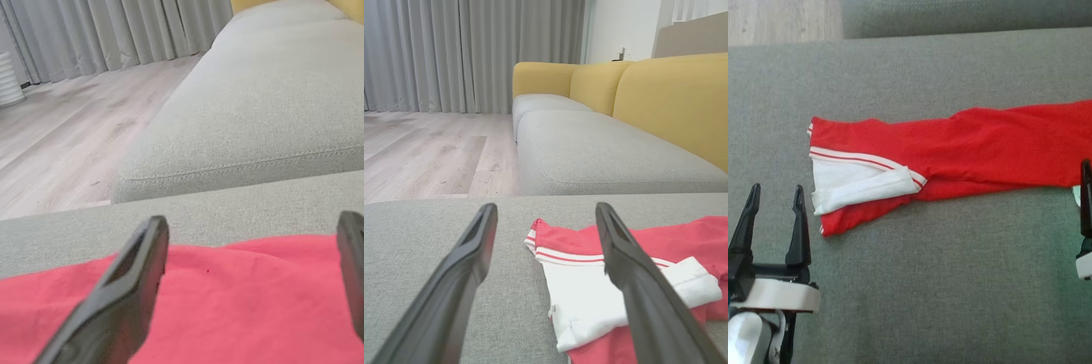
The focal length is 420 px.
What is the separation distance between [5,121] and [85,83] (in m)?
0.82

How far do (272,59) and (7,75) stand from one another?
2.80 meters

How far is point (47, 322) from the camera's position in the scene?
0.792ft

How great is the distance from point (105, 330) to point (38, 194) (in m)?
1.58

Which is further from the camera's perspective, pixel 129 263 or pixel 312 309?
pixel 312 309

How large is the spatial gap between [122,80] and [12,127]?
93.3 centimetres

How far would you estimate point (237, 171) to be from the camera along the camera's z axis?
22.01 inches

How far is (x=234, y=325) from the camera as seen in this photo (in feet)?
0.69

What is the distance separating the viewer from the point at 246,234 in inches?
12.25

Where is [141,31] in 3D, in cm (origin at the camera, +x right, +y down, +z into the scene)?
(-32.7, -127.0, 366.3)

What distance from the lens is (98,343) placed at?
0.242 feet

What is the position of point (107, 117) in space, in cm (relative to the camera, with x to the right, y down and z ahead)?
(-39.4, -34.7, 235.0)

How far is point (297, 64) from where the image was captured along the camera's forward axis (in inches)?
32.82

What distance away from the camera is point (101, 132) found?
6.979ft

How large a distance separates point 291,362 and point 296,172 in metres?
0.38

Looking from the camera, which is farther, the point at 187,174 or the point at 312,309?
the point at 187,174

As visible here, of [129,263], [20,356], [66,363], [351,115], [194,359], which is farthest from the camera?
[351,115]

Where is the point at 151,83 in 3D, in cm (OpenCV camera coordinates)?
(-20.0, -66.2, 292.1)

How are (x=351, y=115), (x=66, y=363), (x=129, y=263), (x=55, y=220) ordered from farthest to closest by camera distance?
(x=351, y=115)
(x=55, y=220)
(x=129, y=263)
(x=66, y=363)

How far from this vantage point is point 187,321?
0.22 meters

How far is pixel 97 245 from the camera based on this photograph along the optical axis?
363mm

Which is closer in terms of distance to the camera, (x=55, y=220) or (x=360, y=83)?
(x=55, y=220)

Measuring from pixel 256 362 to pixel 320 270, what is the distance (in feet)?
0.21
